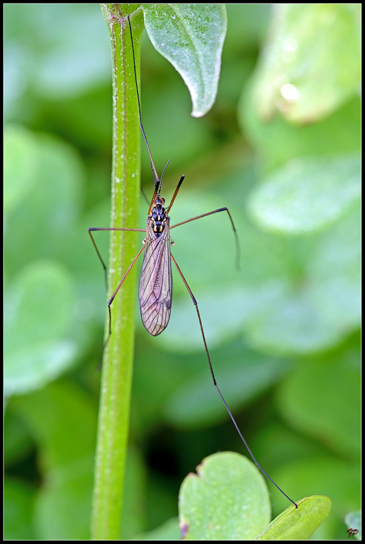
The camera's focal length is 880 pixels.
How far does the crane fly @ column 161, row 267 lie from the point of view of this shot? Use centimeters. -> 11.8
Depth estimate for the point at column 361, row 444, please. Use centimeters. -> 13.9
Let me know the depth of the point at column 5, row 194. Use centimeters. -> 14.3
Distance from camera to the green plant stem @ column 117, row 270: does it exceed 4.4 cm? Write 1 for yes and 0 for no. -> 1
